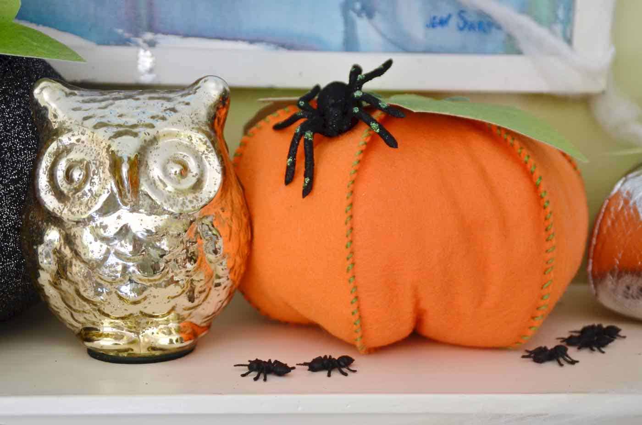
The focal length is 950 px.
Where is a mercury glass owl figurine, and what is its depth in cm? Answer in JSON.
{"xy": [134, 217], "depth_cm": 46.7}
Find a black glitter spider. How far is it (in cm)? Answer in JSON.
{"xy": [334, 117], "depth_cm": 50.0}
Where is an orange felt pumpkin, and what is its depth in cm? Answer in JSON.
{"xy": [414, 232], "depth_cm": 46.9}
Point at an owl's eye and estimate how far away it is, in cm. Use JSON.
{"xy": [73, 178], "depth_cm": 47.0}
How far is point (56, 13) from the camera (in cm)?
60.8
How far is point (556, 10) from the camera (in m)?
0.633
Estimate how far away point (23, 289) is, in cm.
51.2
